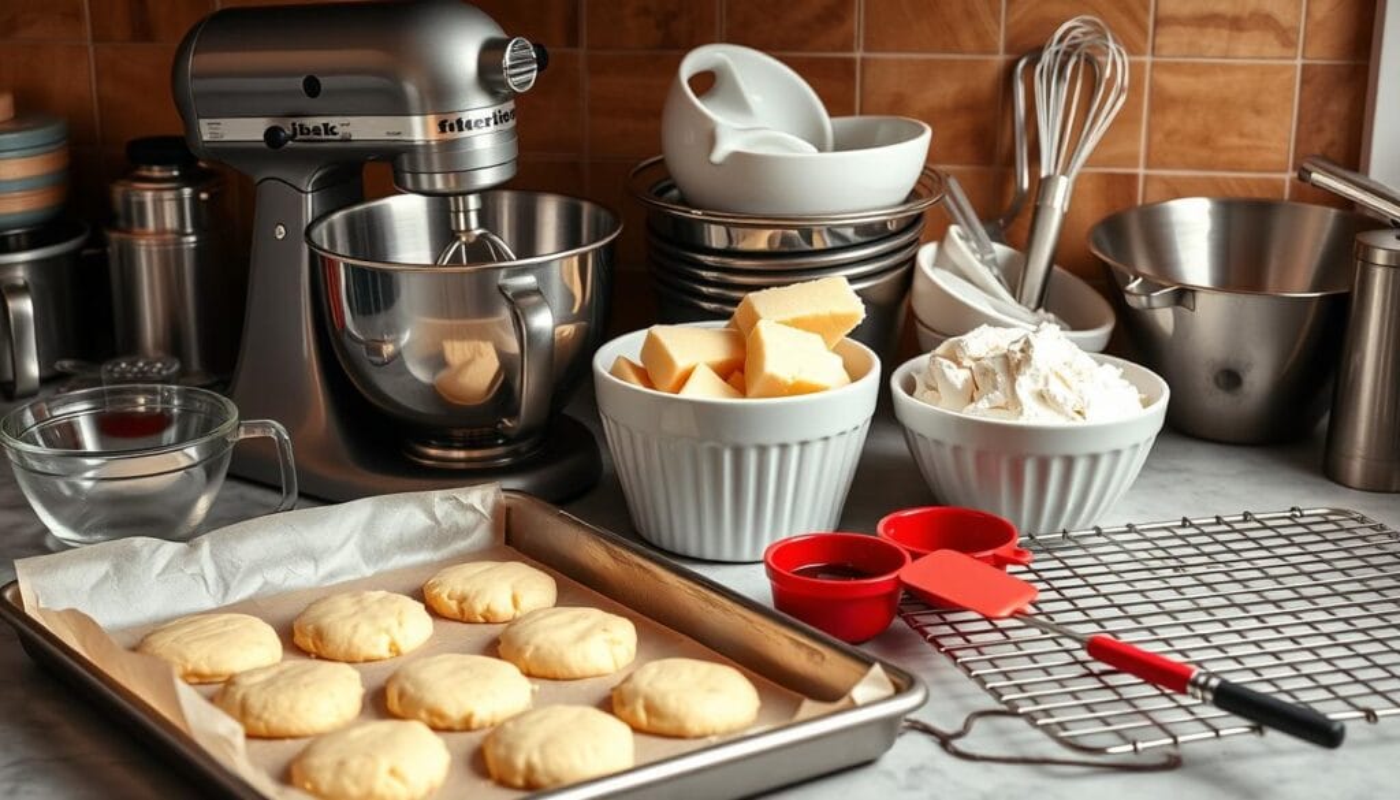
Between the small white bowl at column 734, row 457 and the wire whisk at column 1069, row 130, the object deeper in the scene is the wire whisk.
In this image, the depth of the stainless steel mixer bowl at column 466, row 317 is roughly 6 ft.
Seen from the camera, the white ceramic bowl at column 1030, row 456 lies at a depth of 6 ft.
